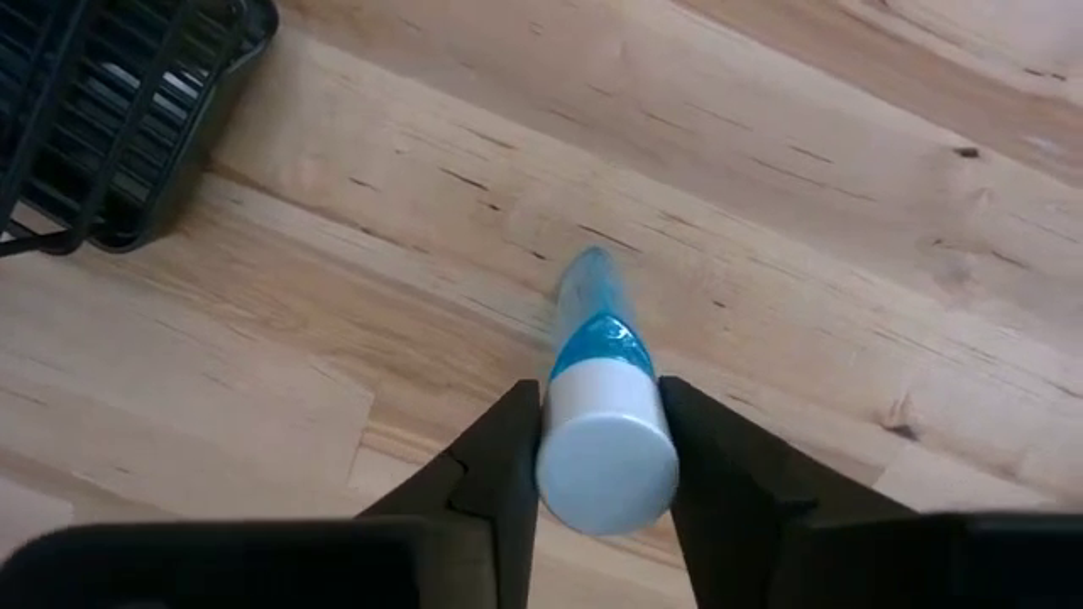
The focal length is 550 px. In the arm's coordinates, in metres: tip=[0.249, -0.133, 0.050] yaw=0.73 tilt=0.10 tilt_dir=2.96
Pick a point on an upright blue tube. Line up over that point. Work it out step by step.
Upright blue tube: pixel (596, 403)
Where the gripper would land: (605, 397)
Offset right in the image ≈ -0.003 m
Offset up in the image ≈ 0.010 m
Image right, in the arm's axes = (cos(yaw), sin(yaw)) = (cos(0.73), sin(0.73)) = (0.745, 0.667)
Image up, in the arm's axes = (-sin(yaw), cos(yaw)) = (-0.667, 0.745)
Move = offset right * image right + offset up * image up = -0.003 * (0.745, 0.667) + 0.010 * (-0.667, 0.745) = (-0.009, 0.005) m
Goal = tip + move = (0.249, -0.133) + (-0.009, 0.005) = (0.240, -0.128) m
Length of the move = sqrt((-0.009)^2 + 0.005^2) = 0.010 m
Lined up already (within 0.02 m)? 0.010 < 0.02, so yes
